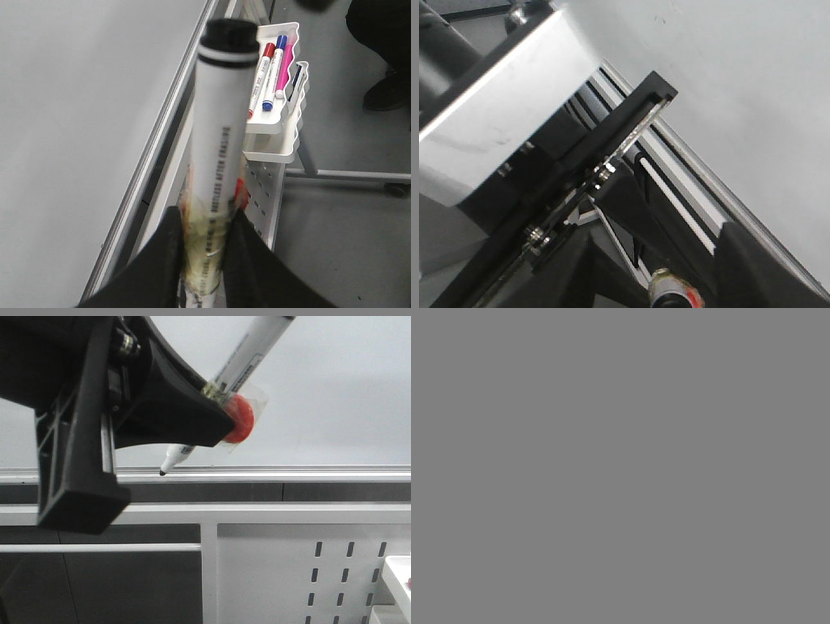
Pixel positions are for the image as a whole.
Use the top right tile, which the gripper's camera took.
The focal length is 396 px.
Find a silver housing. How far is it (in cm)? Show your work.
Pixel: (501, 123)
Endpoints: (471, 85), (522, 142)
Size in the image = sqrt((522 - 471)^2 + (142 - 85)^2) = 76 px
True size ≈ 2.1 cm
Distance = focal length * true size / size in the image = 396 * 2.1 / 76 = 10.9 cm
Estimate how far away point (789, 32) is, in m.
0.279
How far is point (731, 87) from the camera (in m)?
0.351
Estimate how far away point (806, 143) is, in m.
0.298
